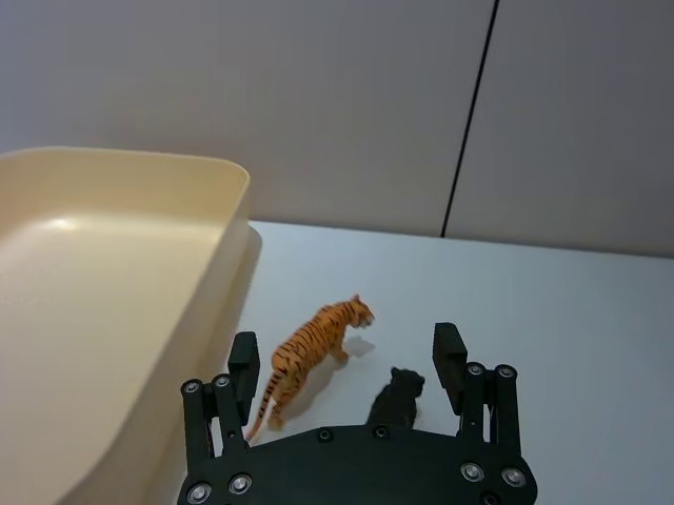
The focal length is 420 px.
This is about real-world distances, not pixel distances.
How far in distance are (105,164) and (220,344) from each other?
245mm

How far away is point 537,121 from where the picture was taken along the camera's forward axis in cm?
42.3

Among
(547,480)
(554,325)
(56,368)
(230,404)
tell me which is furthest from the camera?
(554,325)

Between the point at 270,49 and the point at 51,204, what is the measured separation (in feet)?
0.934

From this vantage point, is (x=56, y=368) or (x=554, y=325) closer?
(x=56, y=368)

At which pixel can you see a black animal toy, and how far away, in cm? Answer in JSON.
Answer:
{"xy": [397, 398], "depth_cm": 29.7}

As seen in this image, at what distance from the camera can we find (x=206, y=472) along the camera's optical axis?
0.340ft

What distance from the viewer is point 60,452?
9.98 inches

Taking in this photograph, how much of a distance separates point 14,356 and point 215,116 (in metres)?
0.277

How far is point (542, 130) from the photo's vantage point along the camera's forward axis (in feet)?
1.403

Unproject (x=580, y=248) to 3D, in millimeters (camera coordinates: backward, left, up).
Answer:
(-499, -293, 4)

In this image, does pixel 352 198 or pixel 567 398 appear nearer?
pixel 567 398

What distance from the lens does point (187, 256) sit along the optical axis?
0.418 m

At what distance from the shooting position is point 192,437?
13.3 centimetres

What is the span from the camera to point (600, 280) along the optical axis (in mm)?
440

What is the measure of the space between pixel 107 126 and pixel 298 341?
0.341 m

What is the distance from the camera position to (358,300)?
1.005 feet

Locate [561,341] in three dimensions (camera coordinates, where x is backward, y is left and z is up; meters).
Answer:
(-0.360, -0.195, -0.078)
